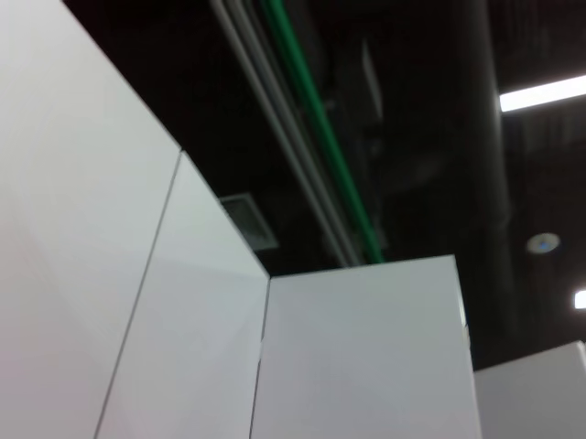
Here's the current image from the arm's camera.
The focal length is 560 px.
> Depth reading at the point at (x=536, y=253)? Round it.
4.1 m
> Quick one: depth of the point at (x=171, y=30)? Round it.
2.2 m
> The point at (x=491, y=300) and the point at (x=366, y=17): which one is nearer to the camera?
The point at (x=366, y=17)
